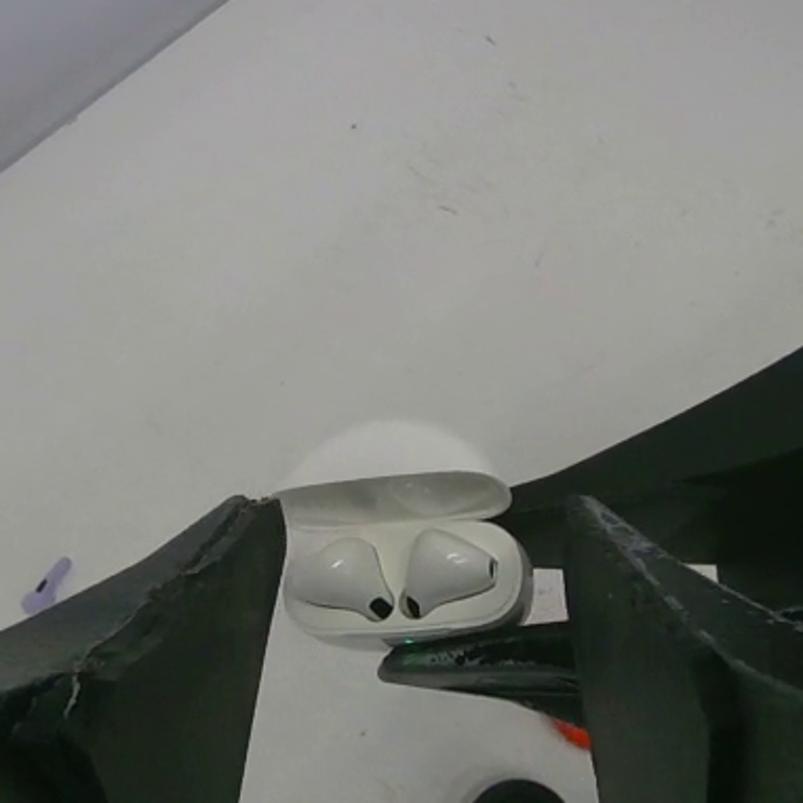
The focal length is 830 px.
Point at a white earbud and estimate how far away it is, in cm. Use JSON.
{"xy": [449, 570], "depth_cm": 15.3}
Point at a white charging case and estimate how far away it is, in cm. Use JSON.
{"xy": [380, 511], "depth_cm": 15.8}
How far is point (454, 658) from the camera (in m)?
0.158
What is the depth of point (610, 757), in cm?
10.6
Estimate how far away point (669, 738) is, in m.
0.081
